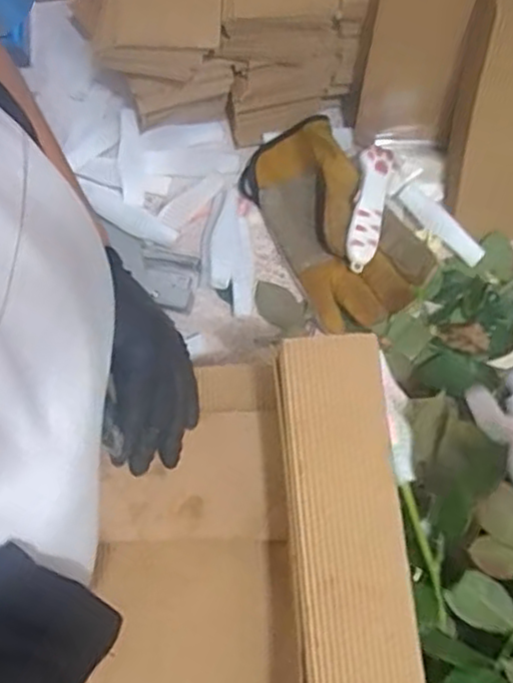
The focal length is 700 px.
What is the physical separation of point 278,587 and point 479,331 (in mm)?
287

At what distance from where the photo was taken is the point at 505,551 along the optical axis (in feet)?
1.301

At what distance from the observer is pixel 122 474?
1.486 ft

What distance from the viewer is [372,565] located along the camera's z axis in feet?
1.220

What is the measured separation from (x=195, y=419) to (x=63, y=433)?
16.7 centimetres

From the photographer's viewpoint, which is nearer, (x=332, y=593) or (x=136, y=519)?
(x=332, y=593)

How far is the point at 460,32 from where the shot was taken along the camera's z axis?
540mm

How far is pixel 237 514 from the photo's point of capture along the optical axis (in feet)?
1.479

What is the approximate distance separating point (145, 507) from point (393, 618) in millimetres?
169

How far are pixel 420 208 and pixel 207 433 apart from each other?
29.8 cm

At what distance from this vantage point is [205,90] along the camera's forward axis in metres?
0.592

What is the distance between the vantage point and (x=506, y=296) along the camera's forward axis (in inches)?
24.16

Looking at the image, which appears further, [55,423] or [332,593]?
[332,593]

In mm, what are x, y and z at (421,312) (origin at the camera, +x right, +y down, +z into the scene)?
(144, -25, 614)

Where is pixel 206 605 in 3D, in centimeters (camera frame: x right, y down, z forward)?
(-3.1, 16.5, 44.9)

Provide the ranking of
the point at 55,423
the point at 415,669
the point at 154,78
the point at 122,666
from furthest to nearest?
1. the point at 154,78
2. the point at 122,666
3. the point at 415,669
4. the point at 55,423

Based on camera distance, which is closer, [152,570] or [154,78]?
[152,570]

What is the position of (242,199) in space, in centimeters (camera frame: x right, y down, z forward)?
(-1.2, -13.0, 62.8)

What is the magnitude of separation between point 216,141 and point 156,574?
38.5 centimetres

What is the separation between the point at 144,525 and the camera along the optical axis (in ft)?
1.485

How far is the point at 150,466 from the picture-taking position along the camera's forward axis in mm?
454

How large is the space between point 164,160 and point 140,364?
0.272 m

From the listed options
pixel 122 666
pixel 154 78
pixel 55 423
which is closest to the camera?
pixel 55 423
